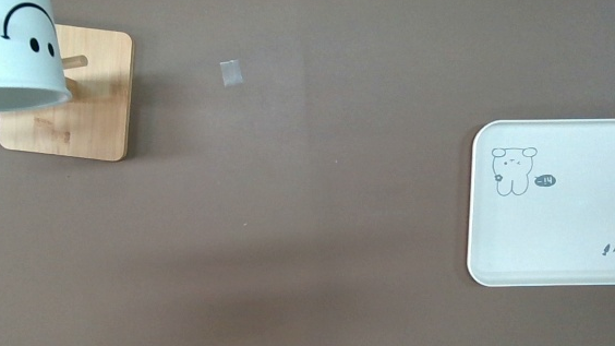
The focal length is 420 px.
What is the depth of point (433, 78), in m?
0.535
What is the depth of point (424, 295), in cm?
57.3
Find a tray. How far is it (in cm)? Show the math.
Pixel: (543, 174)
Opposite edges: (540, 120), (540, 284)
Size in the image = 284 - 120 = 164 px
Actual size: about 21.8 cm
Depth = focal length * actual size / size in the image = 420 * 21.8 / 164 = 55.8 cm
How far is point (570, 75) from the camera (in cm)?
53.5
